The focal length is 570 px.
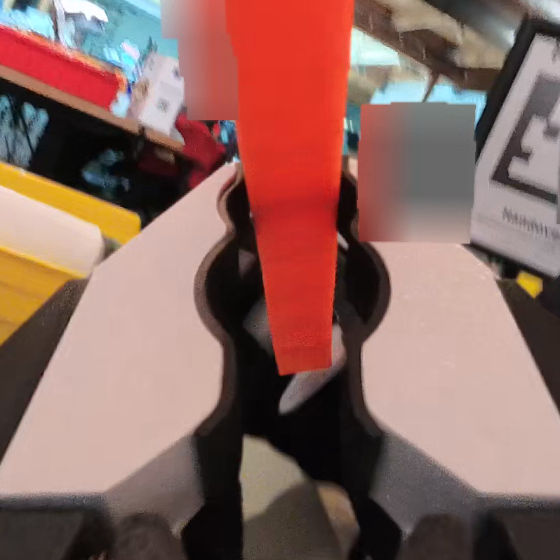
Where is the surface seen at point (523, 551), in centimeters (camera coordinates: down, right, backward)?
(2.7, 2.5, -6.0)

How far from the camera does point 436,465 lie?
0.067 meters

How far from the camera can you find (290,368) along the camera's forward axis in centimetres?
18.3

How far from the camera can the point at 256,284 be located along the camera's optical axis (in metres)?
0.276

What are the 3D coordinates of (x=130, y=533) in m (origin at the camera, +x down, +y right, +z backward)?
(0.026, -0.015, -0.062)

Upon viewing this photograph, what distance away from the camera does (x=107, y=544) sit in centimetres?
6.8

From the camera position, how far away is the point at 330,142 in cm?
10.3

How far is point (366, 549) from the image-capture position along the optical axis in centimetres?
40.9

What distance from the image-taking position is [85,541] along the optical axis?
6.4 centimetres

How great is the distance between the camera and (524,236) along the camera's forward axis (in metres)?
0.698

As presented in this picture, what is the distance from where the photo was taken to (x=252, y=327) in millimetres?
279
